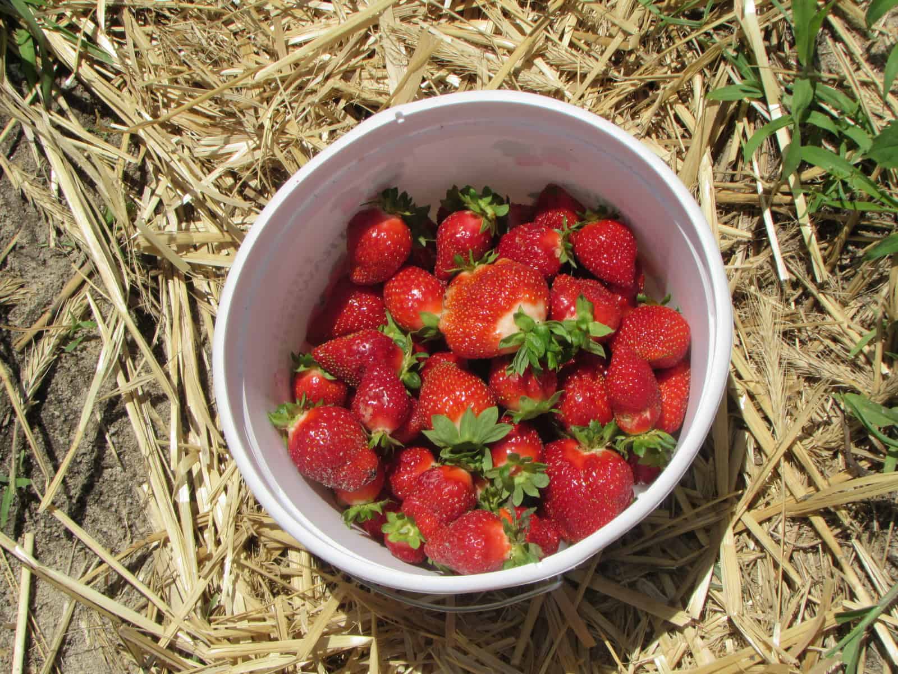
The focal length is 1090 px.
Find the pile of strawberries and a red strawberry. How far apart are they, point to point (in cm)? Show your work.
Pile of strawberries: at (485, 378), depth ≈ 48.8 cm
Red strawberry: at (328, 446), depth ≈ 45.3 cm
Gap in the image plane ≈ 7.2 cm
Depth gap = 48.8 − 45.3 = 3.5 cm
Distance = √(gap in the image plane² + depth gap²) = √(7.2² + 3.5²) = 8.0 cm
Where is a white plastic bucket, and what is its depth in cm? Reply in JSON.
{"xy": [429, 171], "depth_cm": 48.8}
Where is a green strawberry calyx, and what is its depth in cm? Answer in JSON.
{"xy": [468, 438], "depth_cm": 44.8}
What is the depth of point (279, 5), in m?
0.555
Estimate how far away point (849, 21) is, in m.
0.525
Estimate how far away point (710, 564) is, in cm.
52.3
